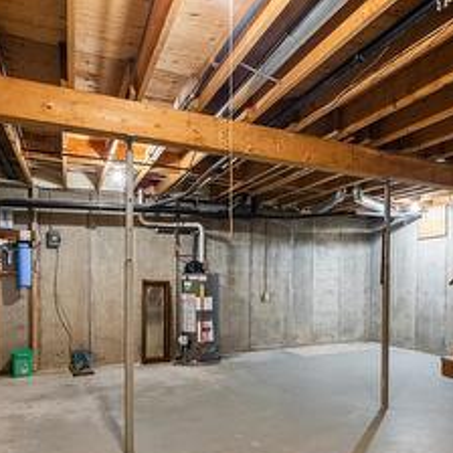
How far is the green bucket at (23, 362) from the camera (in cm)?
515.0
